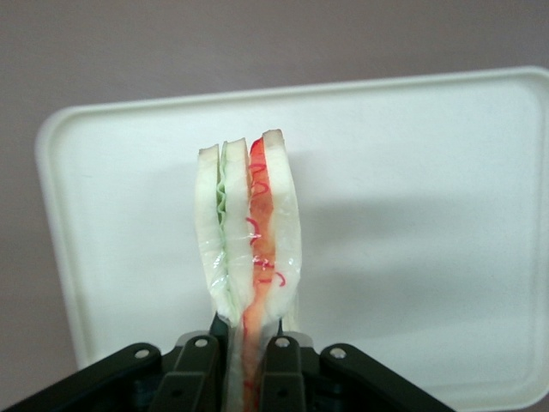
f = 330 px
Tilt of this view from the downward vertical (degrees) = 8
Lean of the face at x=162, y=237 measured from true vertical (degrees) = 90
